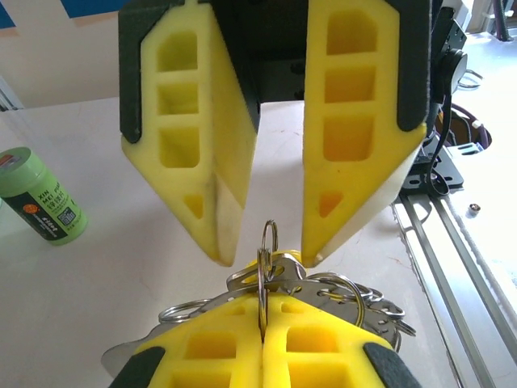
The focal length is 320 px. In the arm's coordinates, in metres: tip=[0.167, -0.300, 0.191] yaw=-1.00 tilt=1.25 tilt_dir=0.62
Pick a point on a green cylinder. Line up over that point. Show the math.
Green cylinder: pixel (31, 189)
Spot straight below the gripper: below the picture
Error right in the picture ≈ -0.246 m
Error up in the picture ≈ 0.184 m
Picture right, in the arm's axes = (cos(yaw), sin(yaw)) = (cos(-1.00), sin(-1.00)) = (0.540, -0.841)
Picture up, in the arm's axes = (-sin(yaw), cos(yaw)) = (0.841, 0.540)
Move = error right × picture right + error up × picture up = -0.246 × (0.540, -0.841) + 0.184 × (0.841, 0.540) = (0.022, 0.306) m
Target = tip + move = (0.167, -0.300) + (0.022, 0.306) = (0.189, 0.006) m
Length of the move = √(0.022² + 0.306²) = 0.307 m
Lined up before moving (within 0.02 m)? 0.307 ≥ 0.02, so no
